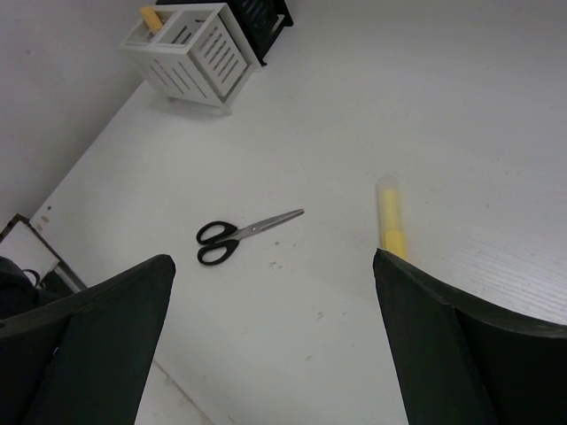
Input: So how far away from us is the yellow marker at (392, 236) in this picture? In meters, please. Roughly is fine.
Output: 0.37
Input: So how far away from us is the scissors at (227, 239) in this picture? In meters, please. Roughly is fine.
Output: 0.47
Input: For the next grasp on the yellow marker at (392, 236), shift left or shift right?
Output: right
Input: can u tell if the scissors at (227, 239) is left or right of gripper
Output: left
